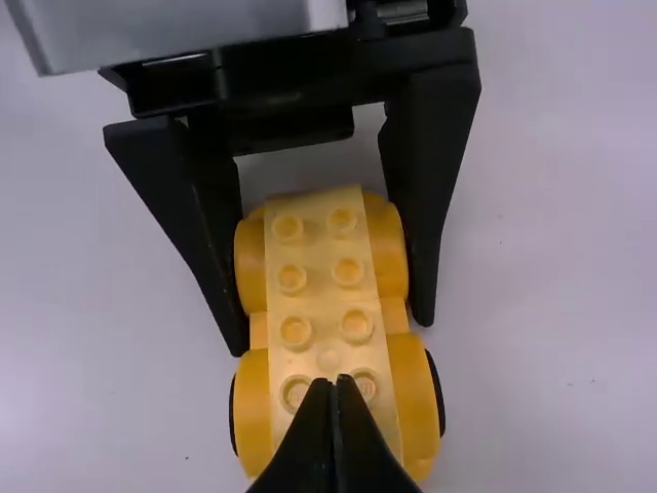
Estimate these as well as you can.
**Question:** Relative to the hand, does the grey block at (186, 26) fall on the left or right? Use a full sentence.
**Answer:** From the hand's current position, the grey block at (186, 26) is to the left.

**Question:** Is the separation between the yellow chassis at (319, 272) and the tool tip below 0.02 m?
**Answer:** Nope.

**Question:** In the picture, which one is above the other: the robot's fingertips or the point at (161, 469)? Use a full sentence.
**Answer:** The robot's fingertips appear above the point at (161, 469) in the picture.

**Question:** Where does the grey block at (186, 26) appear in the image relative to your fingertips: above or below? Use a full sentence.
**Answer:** The grey block at (186, 26) appears above the fingertips in the image.

